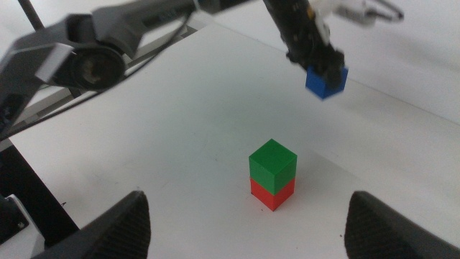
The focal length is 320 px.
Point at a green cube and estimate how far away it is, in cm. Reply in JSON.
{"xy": [272, 160], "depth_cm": 45.4}
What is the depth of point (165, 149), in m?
0.620
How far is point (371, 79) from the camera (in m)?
0.690
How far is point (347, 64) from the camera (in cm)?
71.3
